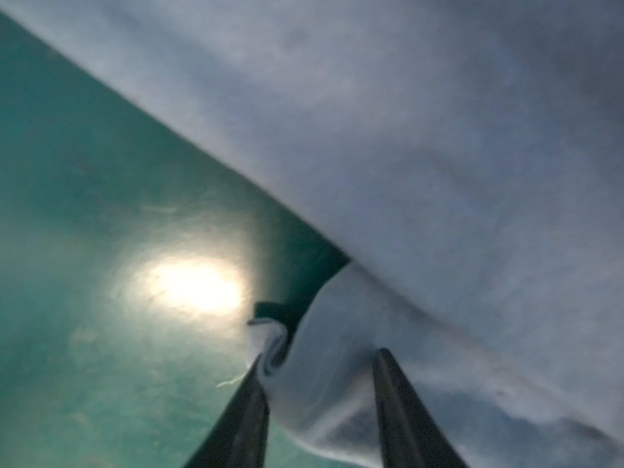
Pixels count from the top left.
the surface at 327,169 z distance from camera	8.0 centimeters
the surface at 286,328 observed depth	10.0 centimeters
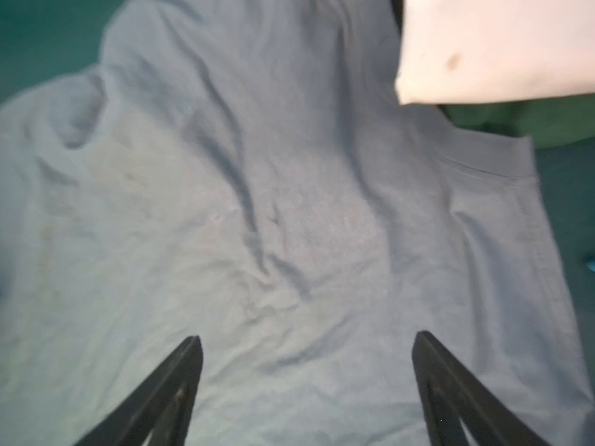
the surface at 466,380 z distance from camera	7.1 centimeters
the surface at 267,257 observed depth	22.6 centimeters
